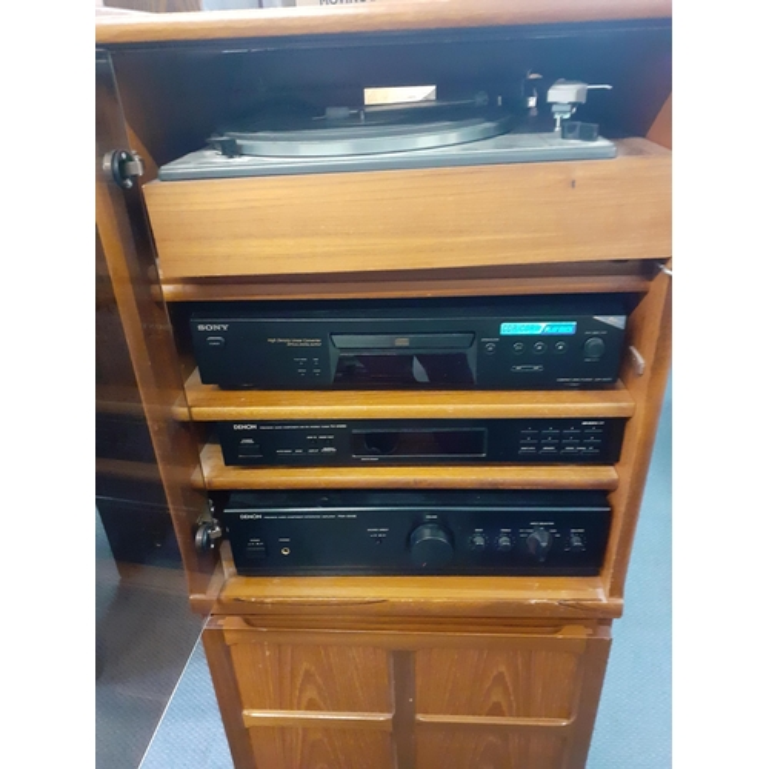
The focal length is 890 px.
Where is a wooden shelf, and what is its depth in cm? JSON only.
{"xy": [422, 282], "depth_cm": 91.2}
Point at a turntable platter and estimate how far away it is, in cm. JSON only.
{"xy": [363, 134], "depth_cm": 85.1}
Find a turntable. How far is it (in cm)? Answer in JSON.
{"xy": [399, 139], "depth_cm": 83.3}
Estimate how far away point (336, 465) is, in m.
1.016
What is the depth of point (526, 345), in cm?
93.7
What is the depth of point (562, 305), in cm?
94.0
